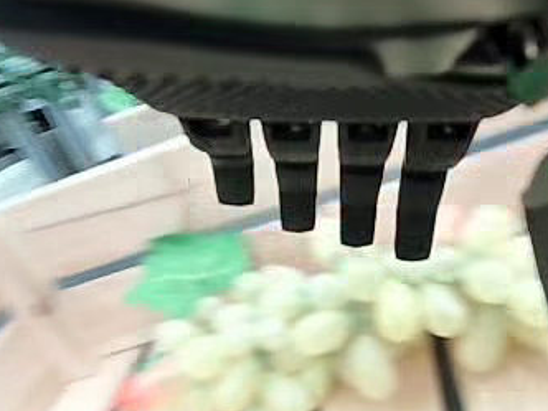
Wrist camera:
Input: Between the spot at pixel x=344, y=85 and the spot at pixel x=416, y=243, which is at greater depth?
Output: the spot at pixel x=416, y=243
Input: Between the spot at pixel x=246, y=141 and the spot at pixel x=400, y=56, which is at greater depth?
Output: the spot at pixel x=246, y=141
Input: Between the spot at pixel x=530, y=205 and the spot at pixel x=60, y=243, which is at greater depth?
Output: the spot at pixel x=60, y=243
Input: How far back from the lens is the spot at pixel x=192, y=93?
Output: roughly 0.071 m
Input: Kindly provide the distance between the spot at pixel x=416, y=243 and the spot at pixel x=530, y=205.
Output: roughly 0.081 m
